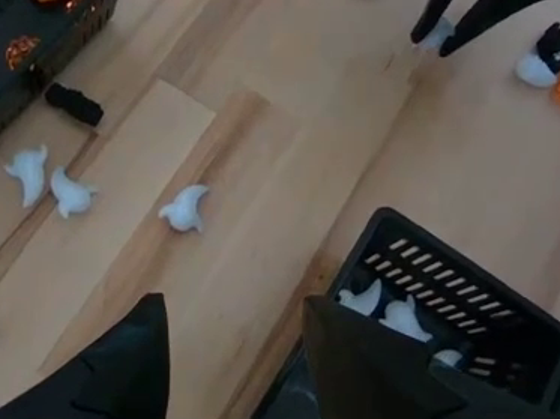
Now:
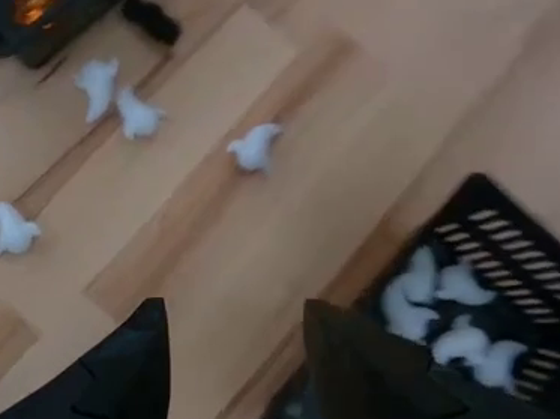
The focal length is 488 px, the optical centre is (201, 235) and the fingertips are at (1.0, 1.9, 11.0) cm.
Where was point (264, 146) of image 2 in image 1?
[193, 206]
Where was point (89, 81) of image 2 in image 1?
[21, 169]
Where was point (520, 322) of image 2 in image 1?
[452, 334]
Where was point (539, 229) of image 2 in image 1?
[448, 250]
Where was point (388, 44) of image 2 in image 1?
[294, 98]
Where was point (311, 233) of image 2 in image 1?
[249, 281]
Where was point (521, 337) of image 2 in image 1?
[457, 346]
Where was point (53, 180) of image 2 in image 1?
out of view
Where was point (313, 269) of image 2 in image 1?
[257, 314]
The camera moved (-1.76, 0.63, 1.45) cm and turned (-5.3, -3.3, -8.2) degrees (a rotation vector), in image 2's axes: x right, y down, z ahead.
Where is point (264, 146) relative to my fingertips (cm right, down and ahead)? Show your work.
Same point in image 1: (193, 206)
Lens distortion: small
With the camera's turn undone = (193, 206) rotated by (5.3, 3.3, 8.2) degrees = (229, 162)
Parallax in x = 229 - 264 = -35 px
Pixels from centre = 229 - 201 = 28 px
Depth = (focal length · move right - pixels from centre · move ahead) / parallax = (488 · (-1.76) - 28 · 1.45) / (-35) = (-858.88 - 40.6) / (-35) = -899.48 / (-35) = 25.7 cm
Right of the camera = (x - centre x) · depth / focal length = (264 - 201) · 25.7 / 488 = 3.3 cm
Down from the camera = (y - centre y) · depth / focal length = (146 - 235) · 25.7 / 488 = -4.7 cm
Offset = (right, down, depth) - fingertips = (3.3, -4.7, 25.7) - (1.0, 1.9, 11.0) = (2.3, -6.6, 14.7) cm
Between the fingers? no
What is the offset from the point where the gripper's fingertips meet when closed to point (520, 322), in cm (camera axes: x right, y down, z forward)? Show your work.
Same point in image 1: (452, 334)
Lens distortion: small
With the camera's turn undone = (452, 334) rotated by (5.3, 3.3, 8.2) degrees = (470, 327)
Parallax in x = 470 - 520 = -50 px
Pixels from centre = 470 - 201 = 269 px
Depth = (focal length · move right - pixels from centre · move ahead) / parallax = (488 · (-1.76) - 269 · 1.45) / (-50) = (-858.88 - 390.05) / (-50) = -1248.93 / (-50) = 25.0 cm
Right of the camera ≈ 16.5 cm
Down from the camera ≈ 4.5 cm
Offset = (right, down, depth) - fingertips = (16.5, 4.5, 25.0) - (1.0, 1.9, 11.0) = (15.5, 2.6, 14.0) cm
Between the fingers? no
